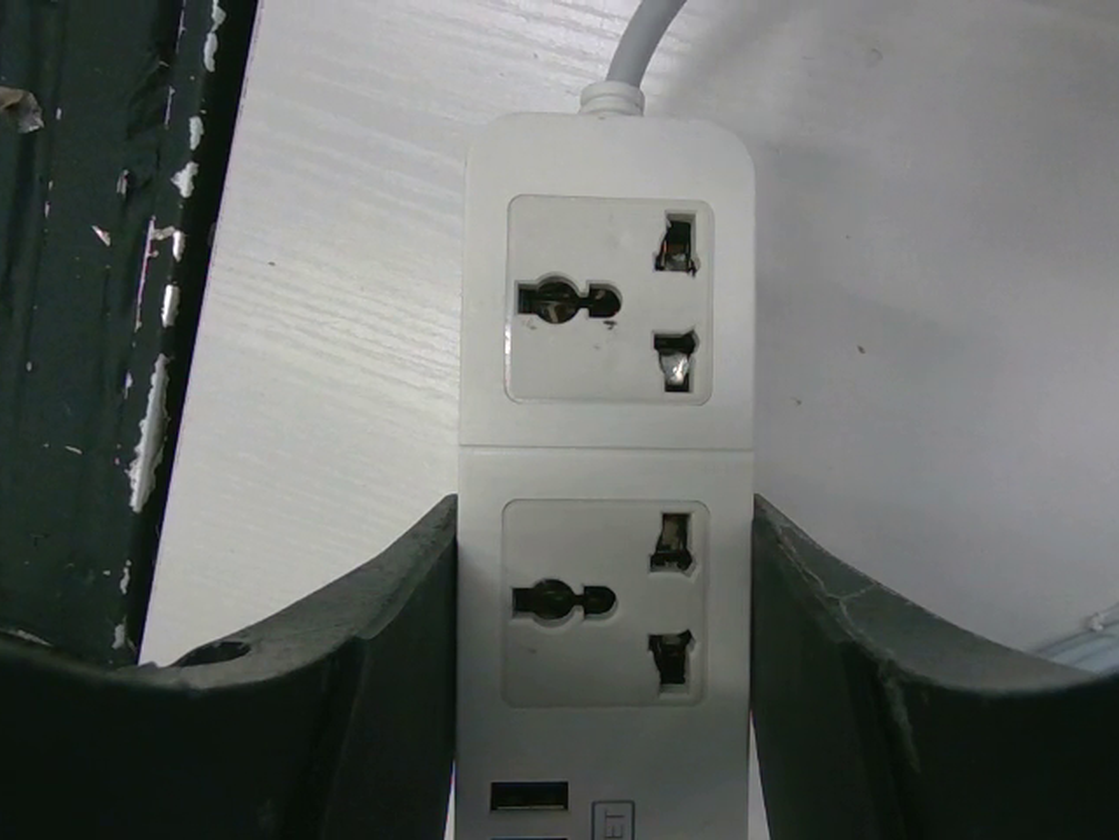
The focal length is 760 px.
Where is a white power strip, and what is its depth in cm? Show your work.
Location: (609, 252)
Edge pixels: (461, 476), (753, 480)
Apparent size = √((753 − 461)² + (480 − 476)²) = 292 px
Real size ≈ 4.7 cm
Depth = focal length × real size ÷ apparent size = 760 × 4.7 ÷ 292 = 12.2 cm
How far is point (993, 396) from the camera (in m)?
0.192
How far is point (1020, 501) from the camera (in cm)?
19.7
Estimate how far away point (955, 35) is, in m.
0.177
